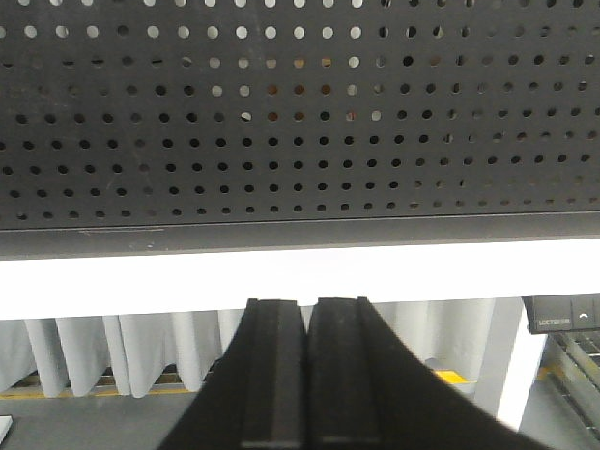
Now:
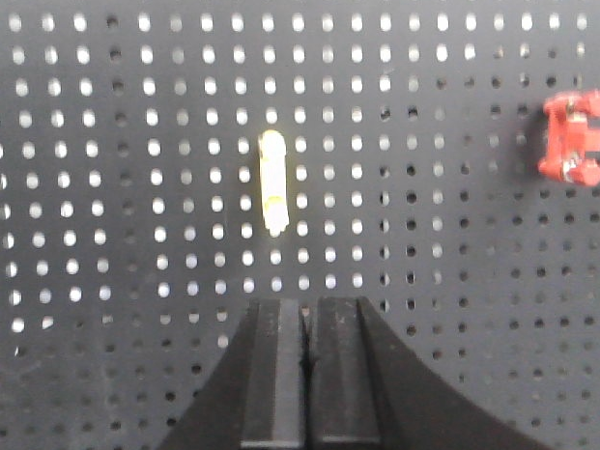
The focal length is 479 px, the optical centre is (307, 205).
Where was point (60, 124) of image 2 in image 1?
out of view
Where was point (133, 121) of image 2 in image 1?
out of view
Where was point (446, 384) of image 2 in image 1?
on the gripper
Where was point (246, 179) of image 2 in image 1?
out of view
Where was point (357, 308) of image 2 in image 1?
on the gripper
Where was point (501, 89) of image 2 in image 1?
out of view
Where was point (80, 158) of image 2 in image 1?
out of view
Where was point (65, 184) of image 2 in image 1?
out of view
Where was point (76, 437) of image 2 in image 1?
[53, 18]
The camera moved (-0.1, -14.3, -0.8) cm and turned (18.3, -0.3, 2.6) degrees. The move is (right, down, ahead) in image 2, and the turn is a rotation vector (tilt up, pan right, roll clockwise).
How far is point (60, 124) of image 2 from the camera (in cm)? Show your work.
Match in image 1: out of view, so can't triangulate
Depth ~ 25.7 cm
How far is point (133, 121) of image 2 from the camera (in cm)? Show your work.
Match in image 1: out of view, so can't triangulate
Depth ~ 25.9 cm
